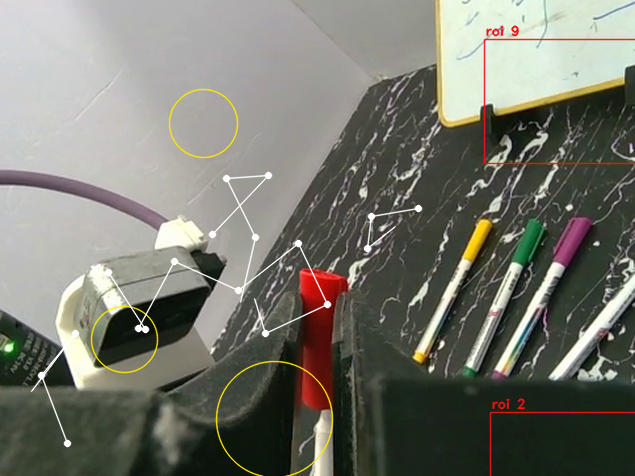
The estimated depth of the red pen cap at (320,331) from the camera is 14 centimetres.
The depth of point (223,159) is 82 centimetres.
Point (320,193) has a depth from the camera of 80 centimetres.
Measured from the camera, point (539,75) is 46 centimetres away.
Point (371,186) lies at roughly 68 centimetres from the camera.
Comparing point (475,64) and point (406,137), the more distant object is point (406,137).
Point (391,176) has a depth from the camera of 66 centimetres.
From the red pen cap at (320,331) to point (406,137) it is 58 centimetres.
